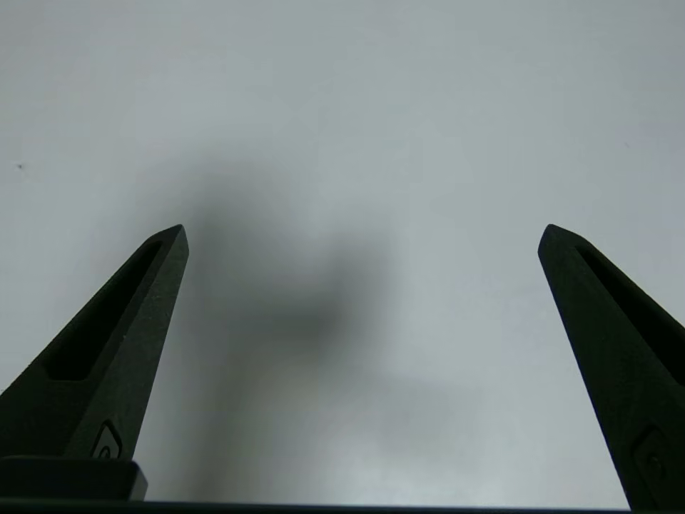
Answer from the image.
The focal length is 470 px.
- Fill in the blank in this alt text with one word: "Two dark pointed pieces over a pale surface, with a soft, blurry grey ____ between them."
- Shadow
- Compute the depth of the point at (581, 80) in camera coordinates.
- 35 cm.
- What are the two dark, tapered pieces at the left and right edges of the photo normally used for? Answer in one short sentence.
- They are used to grip and pick up objects.
- Distance of the bare white table located at (362, 86) from camera < 70 cm?
- Yes.
- Estimate the real-world distance between the point at (434, 401) and the bare white table located at (362, 86).
- 22 cm.
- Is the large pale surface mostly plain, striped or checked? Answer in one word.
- Plain
